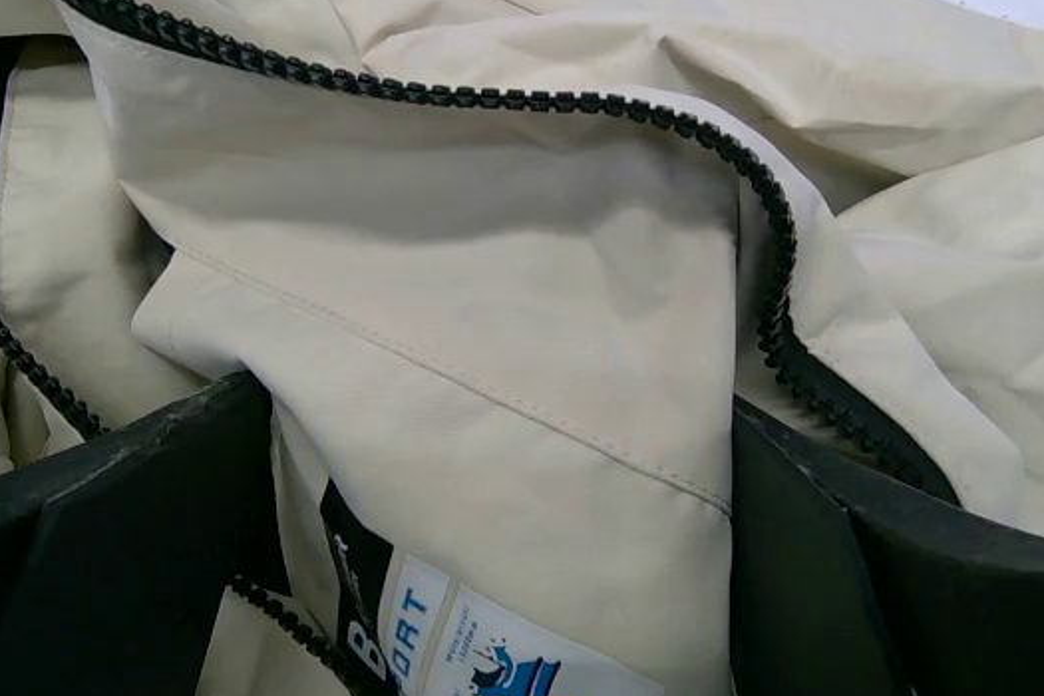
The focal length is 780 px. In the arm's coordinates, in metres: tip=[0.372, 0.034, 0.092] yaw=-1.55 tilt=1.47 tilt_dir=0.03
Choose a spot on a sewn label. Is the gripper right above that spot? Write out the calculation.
Sewn label: pixel (506, 695)
Spot straight below the gripper: (473, 400)
Offset right in the picture: about 0.008 m
Offset up in the picture: about -0.052 m
Picture right, in the arm's axes = (cos(yaw), sin(yaw)) = (cos(-1.55), sin(-1.55)) = (0.021, -1.000)
Picture up, in the arm's axes = (-sin(yaw), cos(yaw)) = (1.000, 0.021)
Move = offset right * picture right + offset up * picture up = 0.008 * (0.021, -1.000) + (-0.052) * (1.000, 0.021) = (-0.052, -0.009) m
Goal = tip + move = (0.372, 0.034) + (-0.052, -0.009) = (0.320, 0.025) m
Length of the move = sqrt((-0.052)^2 + (-0.009)^2) = 0.053 m
Lined up (within 0.02 m)? 0.053 >= 0.02, so no
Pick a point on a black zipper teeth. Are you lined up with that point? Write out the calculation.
Black zipper teeth: pixel (468, 94)
Spot straight below the gripper: (473, 400)
Offset right in the picture: about 0.004 m
Offset up in the picture: about 0.032 m
Picture right, in the arm's axes = (cos(yaw), sin(yaw)) = (cos(-1.55), sin(-1.55)) = (0.021, -1.000)
Picture up, in the arm's axes = (-sin(yaw), cos(yaw)) = (1.000, 0.021)
Move = offset right * picture right + offset up * picture up = 0.004 * (0.021, -1.000) + 0.032 * (1.000, 0.021) = (0.032, -0.003) m
Goal = tip + move = (0.372, 0.034) + (0.032, -0.003) = (0.404, 0.031) m
Length of the move = sqrt(0.032^2 + (-0.003)^2) = 0.032 m
Lined up (within 0.02 m)? 0.032 >= 0.02, so no
